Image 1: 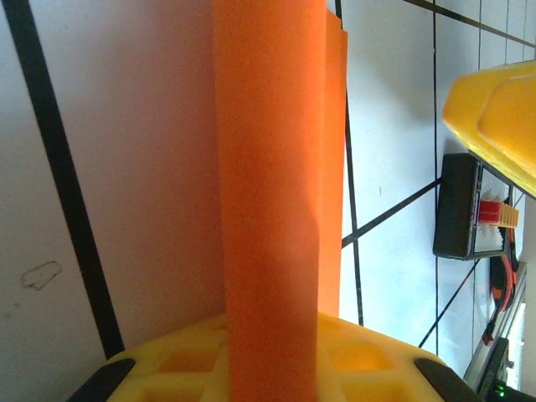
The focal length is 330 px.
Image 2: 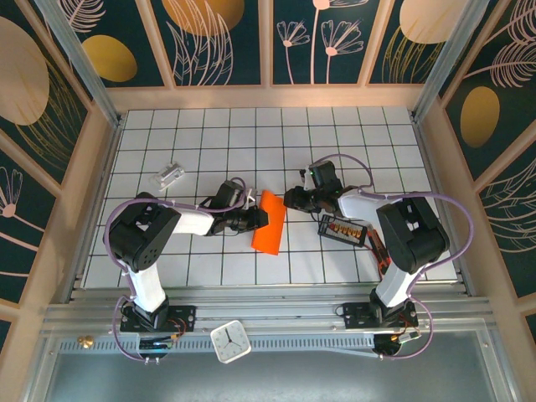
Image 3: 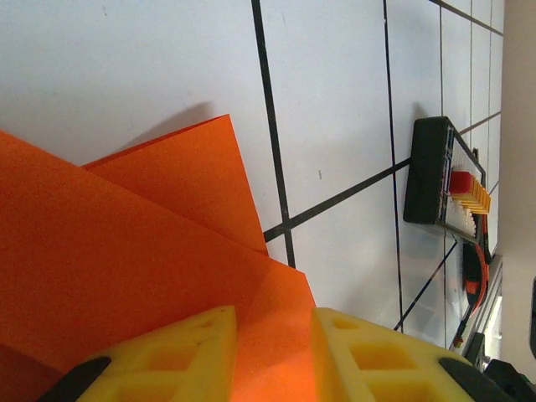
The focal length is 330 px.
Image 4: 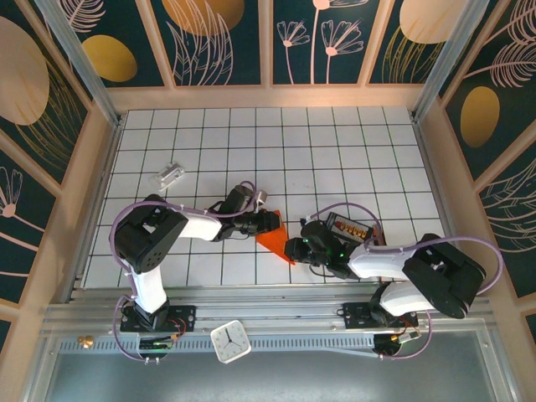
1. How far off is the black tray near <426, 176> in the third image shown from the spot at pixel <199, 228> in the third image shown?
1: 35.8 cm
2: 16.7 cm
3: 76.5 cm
2
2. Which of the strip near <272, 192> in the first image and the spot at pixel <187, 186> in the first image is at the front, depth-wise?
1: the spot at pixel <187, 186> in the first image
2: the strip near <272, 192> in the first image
2
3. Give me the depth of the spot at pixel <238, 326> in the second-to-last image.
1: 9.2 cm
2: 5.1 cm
1
